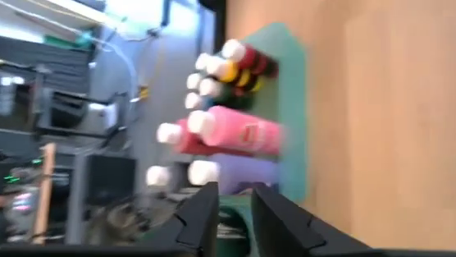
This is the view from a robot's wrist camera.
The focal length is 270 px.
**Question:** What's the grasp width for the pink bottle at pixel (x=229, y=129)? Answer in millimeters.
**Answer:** 46 mm.

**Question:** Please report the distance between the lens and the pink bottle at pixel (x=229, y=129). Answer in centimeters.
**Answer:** 31.3 cm.

